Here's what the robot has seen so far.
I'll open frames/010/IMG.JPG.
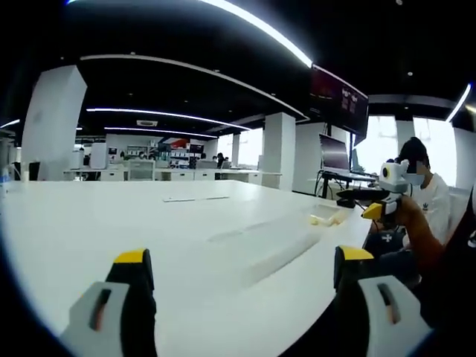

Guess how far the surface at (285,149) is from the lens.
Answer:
4.43 metres
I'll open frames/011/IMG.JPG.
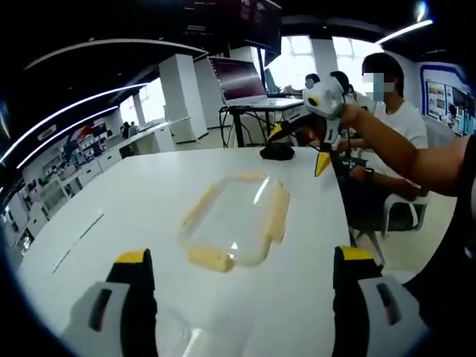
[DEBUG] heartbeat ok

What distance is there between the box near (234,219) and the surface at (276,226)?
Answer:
0.07 metres
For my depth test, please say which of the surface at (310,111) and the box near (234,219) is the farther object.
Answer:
the surface at (310,111)
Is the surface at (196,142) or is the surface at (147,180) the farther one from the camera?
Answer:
the surface at (196,142)
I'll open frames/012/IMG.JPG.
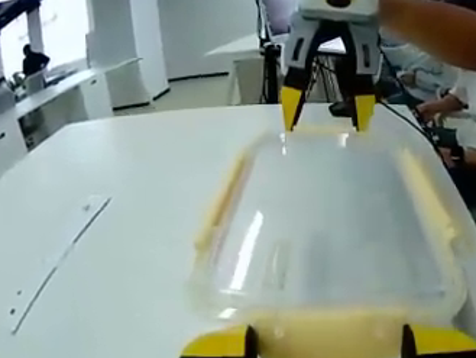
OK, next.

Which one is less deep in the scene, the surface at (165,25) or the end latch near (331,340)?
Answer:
the end latch near (331,340)
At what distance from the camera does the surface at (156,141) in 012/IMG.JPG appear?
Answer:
0.70 metres
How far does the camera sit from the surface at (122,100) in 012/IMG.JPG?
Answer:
4.05 metres
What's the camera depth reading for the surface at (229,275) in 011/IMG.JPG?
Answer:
0.17 metres
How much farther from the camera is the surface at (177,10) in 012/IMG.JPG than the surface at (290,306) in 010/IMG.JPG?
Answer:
4.22 metres
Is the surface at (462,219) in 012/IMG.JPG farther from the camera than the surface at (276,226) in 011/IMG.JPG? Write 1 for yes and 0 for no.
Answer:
1
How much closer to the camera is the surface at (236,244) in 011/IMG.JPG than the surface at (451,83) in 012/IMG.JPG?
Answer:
1.15 metres
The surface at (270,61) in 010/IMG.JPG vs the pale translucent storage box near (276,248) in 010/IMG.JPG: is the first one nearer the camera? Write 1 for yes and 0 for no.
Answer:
0
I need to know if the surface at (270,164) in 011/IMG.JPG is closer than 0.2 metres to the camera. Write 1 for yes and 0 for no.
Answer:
0
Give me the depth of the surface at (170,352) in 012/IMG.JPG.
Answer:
0.25 metres
